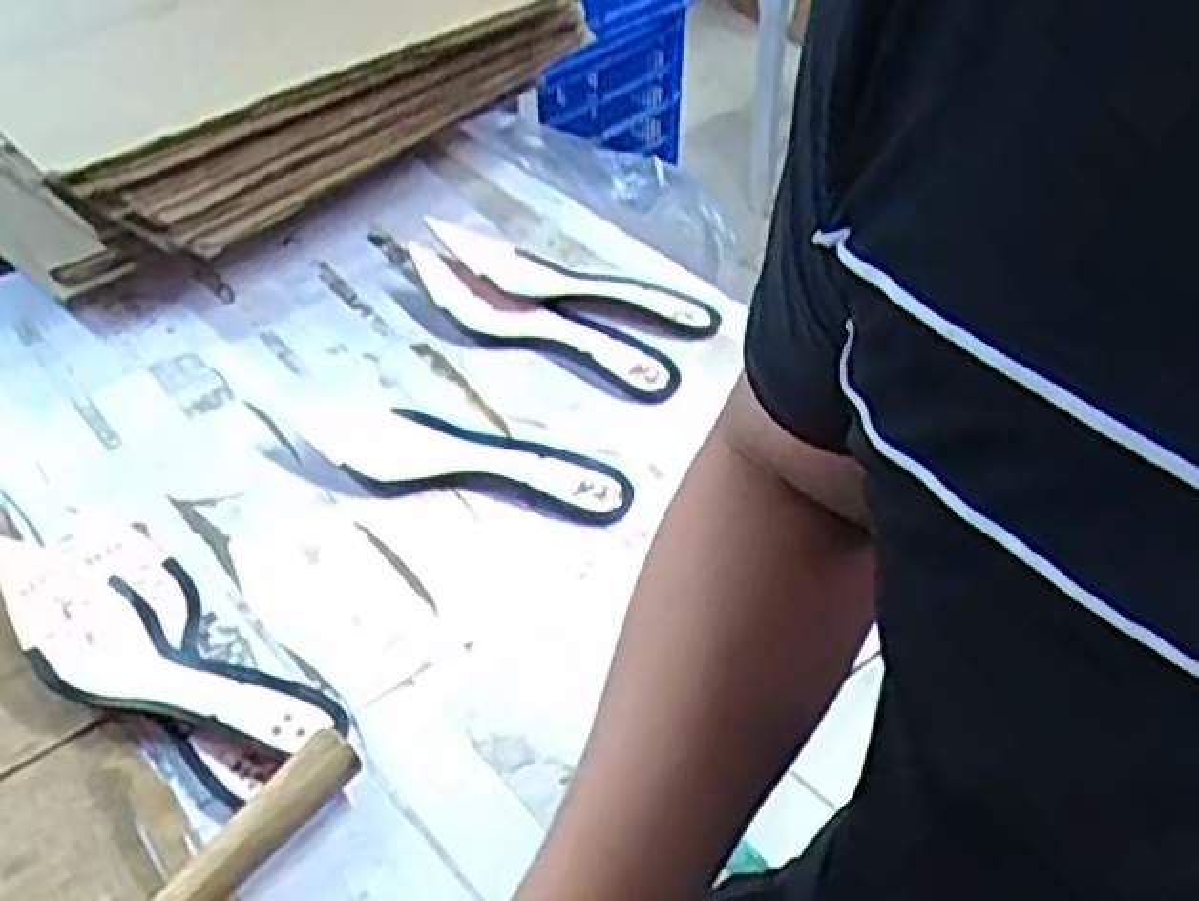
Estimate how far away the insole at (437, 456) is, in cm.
85.4
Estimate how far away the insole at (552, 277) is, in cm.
100.1
